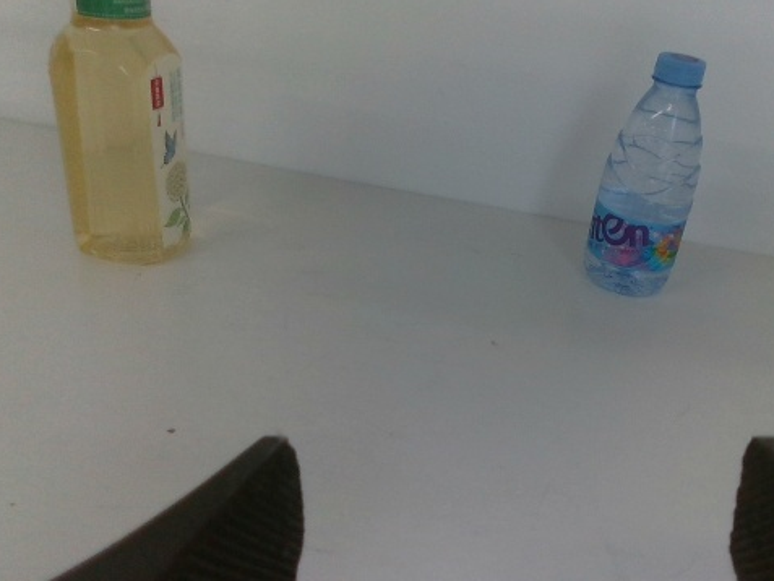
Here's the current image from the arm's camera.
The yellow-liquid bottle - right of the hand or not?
no
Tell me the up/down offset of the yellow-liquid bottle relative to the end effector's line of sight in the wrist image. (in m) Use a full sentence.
In the gripper frame, the yellow-liquid bottle's up/down displacement from the approach line is 0.04 metres up.
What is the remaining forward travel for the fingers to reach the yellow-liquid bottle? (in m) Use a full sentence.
To be level with the yellow-liquid bottle, the gripper must still advance 0.33 metres.
